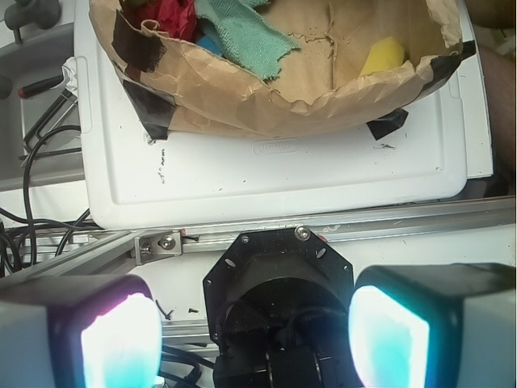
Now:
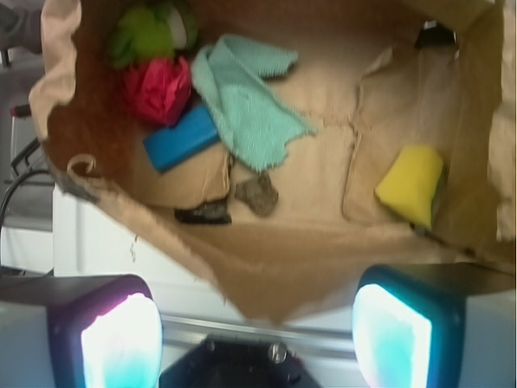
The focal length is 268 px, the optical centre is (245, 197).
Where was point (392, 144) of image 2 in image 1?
[362, 48]
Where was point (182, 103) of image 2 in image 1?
[191, 30]
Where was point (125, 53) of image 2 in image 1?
out of view
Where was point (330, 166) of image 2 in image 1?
[316, 73]
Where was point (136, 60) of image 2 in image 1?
out of view
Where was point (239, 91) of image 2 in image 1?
[233, 22]
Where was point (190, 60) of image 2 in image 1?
[191, 1]
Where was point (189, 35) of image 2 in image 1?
out of view
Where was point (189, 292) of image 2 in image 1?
[214, 199]
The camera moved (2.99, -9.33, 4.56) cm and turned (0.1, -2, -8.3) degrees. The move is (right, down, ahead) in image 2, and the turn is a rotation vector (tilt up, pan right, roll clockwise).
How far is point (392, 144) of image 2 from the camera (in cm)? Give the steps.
Match in image 1: (362, 48)
Lens distortion: too large to triangulate
Depth by eye ≈ 22.8 cm
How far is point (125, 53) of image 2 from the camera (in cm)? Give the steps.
Match in image 1: out of view, so can't triangulate
Depth by eye ≈ 18.9 cm
